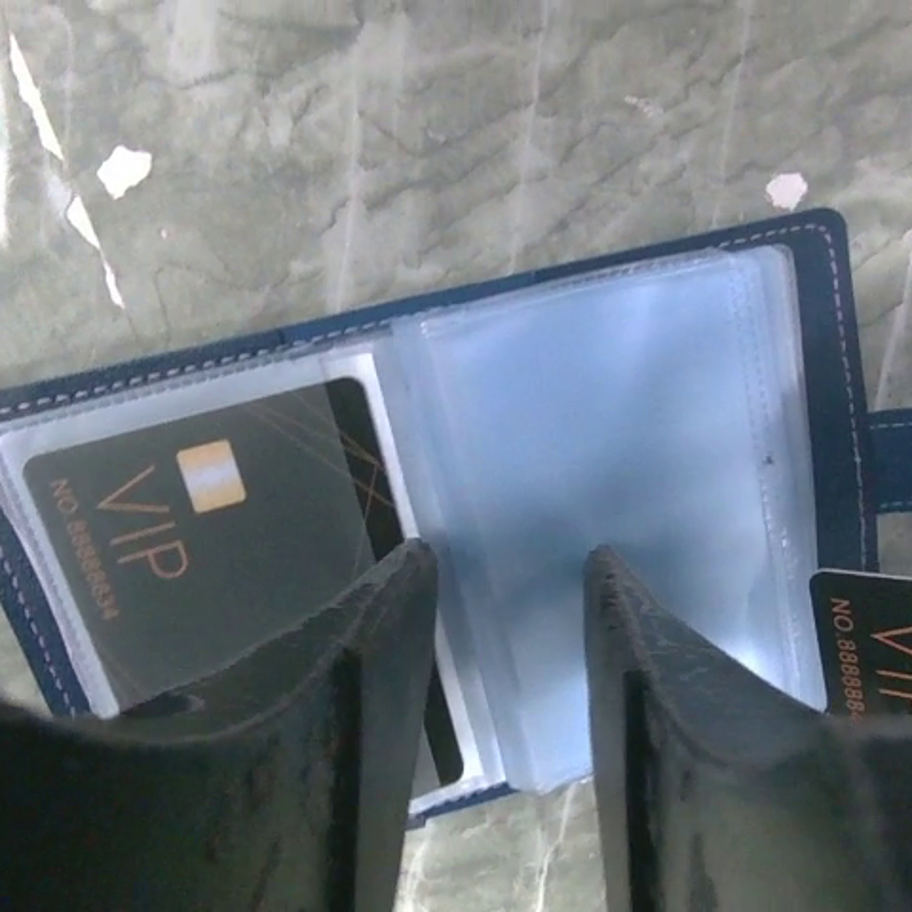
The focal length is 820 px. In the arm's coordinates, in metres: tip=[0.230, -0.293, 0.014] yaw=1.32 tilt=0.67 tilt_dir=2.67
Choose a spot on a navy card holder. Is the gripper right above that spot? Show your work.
Navy card holder: pixel (607, 399)
Going straight down, the gripper lands at: (507, 557)
Gap right in the picture ≈ 0.016 m
Gap up in the picture ≈ 0.030 m
Picture right, in the arm's axes = (cos(yaw), sin(yaw)) = (cos(1.32), sin(1.32)) = (0.248, 0.969)
Picture up, in the arm's axes = (-sin(yaw), cos(yaw)) = (-0.969, 0.248)
Move = gap right · picture right + gap up · picture up = 0.016 · (0.248, 0.969) + 0.030 · (-0.969, 0.248) = (-0.025, 0.023) m
New position = tip + move = (0.230, -0.293) + (-0.025, 0.023) = (0.205, -0.270) m
Length of the move = √((-0.025)² + 0.023²) = 0.034 m
Lined up (within 0.02 m)? 0.034 ≥ 0.02, so no
